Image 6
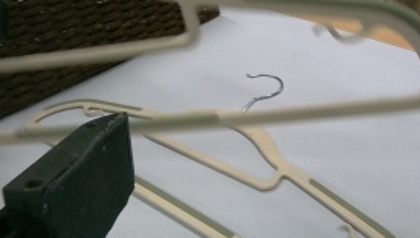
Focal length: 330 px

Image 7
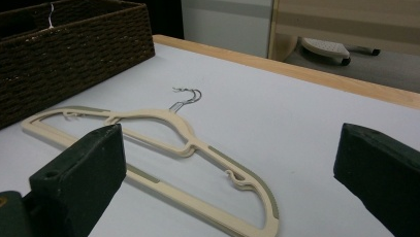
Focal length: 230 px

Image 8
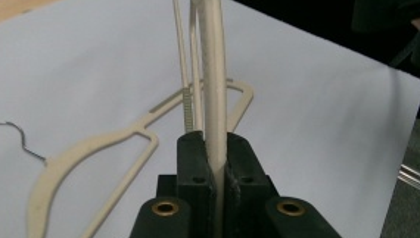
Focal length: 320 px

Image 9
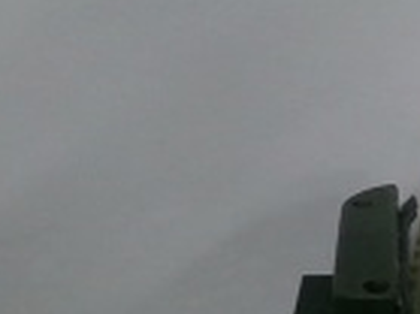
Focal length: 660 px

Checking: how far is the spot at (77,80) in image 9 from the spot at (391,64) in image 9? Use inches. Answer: Roughly 2.3 inches in a straight line.
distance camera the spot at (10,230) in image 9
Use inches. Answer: About 4.9 inches.
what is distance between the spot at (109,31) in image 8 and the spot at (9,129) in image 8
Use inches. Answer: Around 8.0 inches.
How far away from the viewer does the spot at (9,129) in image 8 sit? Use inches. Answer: The camera is 11.3 inches from the spot at (9,129) in image 8.
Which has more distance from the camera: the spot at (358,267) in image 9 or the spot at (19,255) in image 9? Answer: The spot at (19,255) in image 9 lies farther out.
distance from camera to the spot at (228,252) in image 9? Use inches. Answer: It's 4.5 inches away.
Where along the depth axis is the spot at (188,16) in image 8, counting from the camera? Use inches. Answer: Around 19.5 inches.
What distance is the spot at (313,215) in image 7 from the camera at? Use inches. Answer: Its depth is about 9.1 inches.
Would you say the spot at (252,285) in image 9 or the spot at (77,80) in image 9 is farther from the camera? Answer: I'd go with the spot at (77,80) in image 9.
